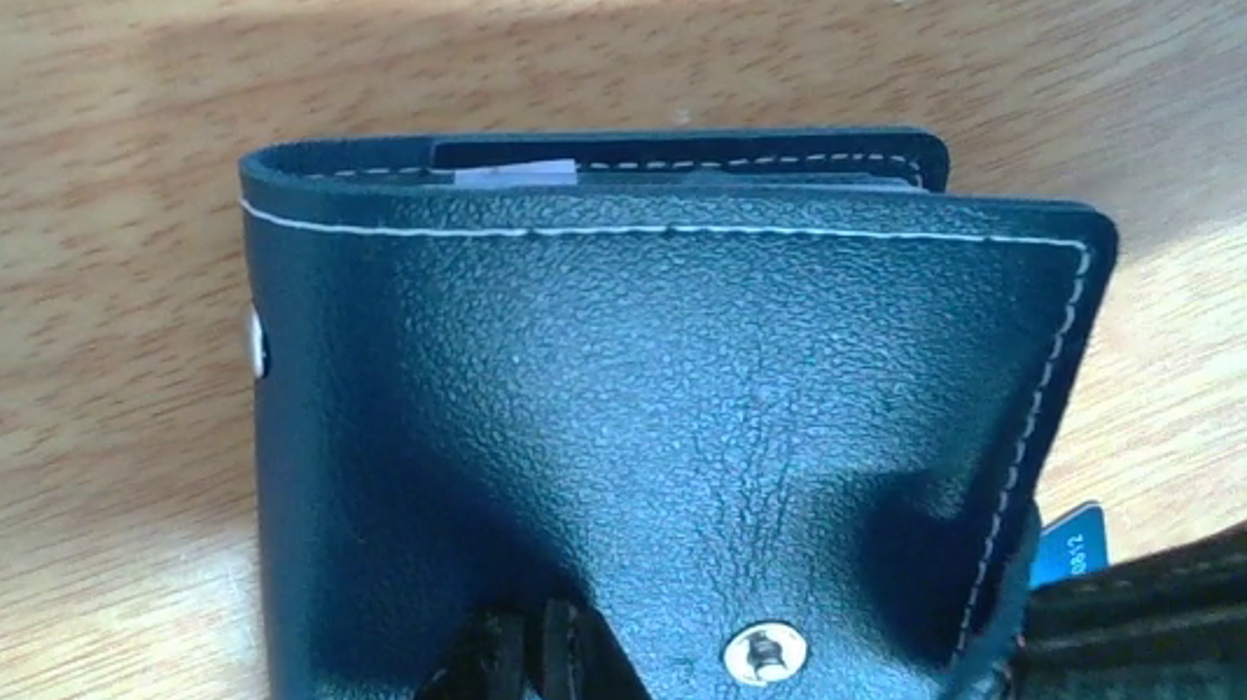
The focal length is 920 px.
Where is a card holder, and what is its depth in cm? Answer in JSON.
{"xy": [704, 386], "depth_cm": 8.4}
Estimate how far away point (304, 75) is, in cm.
7.9
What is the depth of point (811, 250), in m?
0.080
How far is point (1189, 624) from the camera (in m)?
0.078
